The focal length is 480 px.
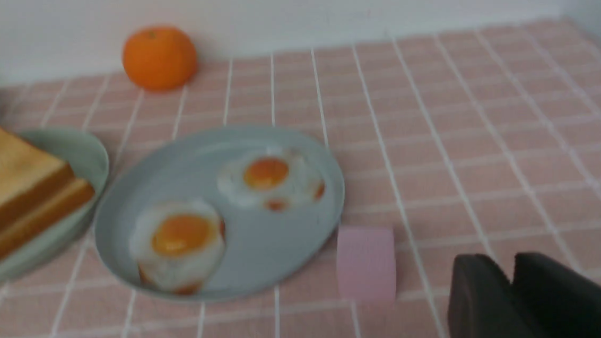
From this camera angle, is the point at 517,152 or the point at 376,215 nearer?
the point at 376,215

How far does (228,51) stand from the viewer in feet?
1.901

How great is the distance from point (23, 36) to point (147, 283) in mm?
387

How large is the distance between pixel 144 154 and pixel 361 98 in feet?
0.706

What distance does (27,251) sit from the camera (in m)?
0.365

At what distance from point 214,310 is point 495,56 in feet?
1.294

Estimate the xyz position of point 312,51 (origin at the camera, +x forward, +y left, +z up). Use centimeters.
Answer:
(56.8, -1.4, 13.9)

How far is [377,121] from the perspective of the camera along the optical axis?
0.446 metres

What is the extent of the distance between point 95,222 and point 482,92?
1.188 ft

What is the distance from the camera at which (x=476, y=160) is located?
1.279 ft

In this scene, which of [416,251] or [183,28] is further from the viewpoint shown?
[183,28]

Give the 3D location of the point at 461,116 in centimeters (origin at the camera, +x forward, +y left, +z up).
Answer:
(43.9, -14.7, 4.8)

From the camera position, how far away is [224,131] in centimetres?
43.3

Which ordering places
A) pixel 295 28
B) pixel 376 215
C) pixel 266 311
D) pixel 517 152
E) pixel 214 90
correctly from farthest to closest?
pixel 295 28 → pixel 214 90 → pixel 517 152 → pixel 376 215 → pixel 266 311

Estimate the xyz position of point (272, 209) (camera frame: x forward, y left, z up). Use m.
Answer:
(0.366, 0.021, -0.031)

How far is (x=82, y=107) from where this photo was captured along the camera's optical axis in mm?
525

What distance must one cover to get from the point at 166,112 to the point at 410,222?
282 mm

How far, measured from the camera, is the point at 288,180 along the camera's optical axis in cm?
38.2

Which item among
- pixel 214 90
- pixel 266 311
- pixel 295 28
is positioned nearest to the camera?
pixel 266 311

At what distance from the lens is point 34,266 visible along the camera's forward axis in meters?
0.350

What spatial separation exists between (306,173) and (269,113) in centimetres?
11.2

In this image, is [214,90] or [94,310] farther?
[214,90]

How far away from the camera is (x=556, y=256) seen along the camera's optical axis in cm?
31.0
